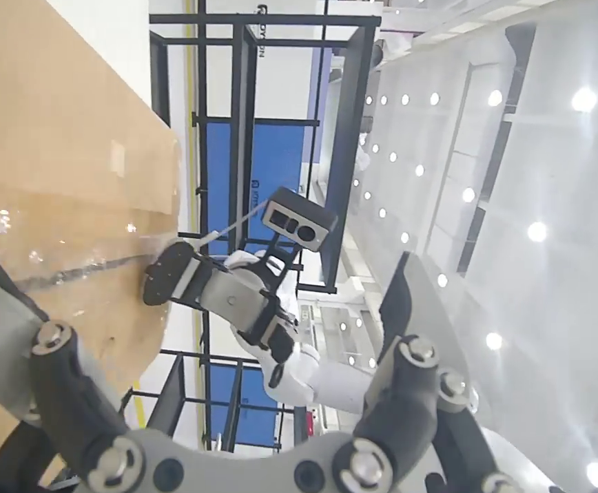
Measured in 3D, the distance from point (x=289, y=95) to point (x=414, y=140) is 12.3 feet.
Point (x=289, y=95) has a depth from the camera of 9.5 feet.
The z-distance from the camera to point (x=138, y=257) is 0.8 feet.
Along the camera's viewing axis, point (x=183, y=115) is 9.0 feet out.
